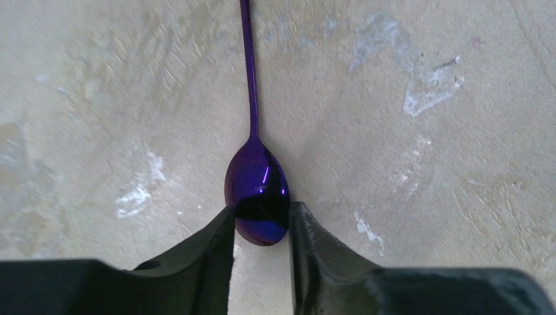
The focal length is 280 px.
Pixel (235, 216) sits 5.8 inches from the camera.
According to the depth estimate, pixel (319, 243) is 3.6 inches from the camera.
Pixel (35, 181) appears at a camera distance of 6.4 inches.
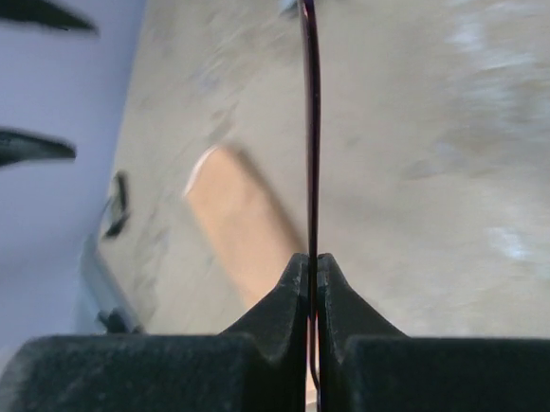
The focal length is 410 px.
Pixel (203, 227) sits 17.8 inches from the camera.
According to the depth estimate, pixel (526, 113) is 8.7 inches from the camera.
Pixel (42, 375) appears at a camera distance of 1.3 inches.
